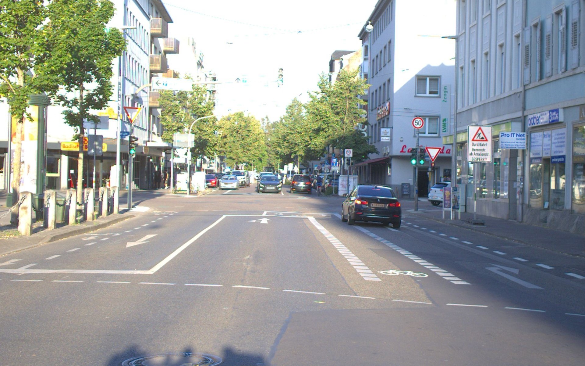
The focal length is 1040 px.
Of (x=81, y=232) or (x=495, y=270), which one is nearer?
(x=495, y=270)

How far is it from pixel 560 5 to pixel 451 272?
19.6 m

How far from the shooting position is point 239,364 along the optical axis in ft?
27.1

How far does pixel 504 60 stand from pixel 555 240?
56.4 ft

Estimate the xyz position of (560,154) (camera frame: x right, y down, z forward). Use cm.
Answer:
(894, -82, 3462)

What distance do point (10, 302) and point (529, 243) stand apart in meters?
17.8

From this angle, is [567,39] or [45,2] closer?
[45,2]

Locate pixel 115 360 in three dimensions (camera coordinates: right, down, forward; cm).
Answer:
(-140, 144, 836)

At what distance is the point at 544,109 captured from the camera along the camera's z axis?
36376 millimetres

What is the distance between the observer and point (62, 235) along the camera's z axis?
2524cm

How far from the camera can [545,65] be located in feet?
122

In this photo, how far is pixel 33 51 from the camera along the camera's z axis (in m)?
27.9

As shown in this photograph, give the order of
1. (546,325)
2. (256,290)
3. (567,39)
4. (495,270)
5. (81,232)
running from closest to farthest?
1. (546,325)
2. (256,290)
3. (495,270)
4. (81,232)
5. (567,39)

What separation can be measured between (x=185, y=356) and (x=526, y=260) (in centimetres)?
1476

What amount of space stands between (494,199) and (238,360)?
37186 mm

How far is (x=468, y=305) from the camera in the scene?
42.4ft

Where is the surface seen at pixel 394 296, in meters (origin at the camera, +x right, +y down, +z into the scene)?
(1.35, 1.51, 13.55)

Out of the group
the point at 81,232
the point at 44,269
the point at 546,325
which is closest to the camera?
the point at 546,325

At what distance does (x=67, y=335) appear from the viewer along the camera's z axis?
31.8 ft

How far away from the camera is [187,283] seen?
1419cm

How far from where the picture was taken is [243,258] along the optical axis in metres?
18.6

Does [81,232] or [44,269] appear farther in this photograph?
[81,232]

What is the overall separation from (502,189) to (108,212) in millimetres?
16532
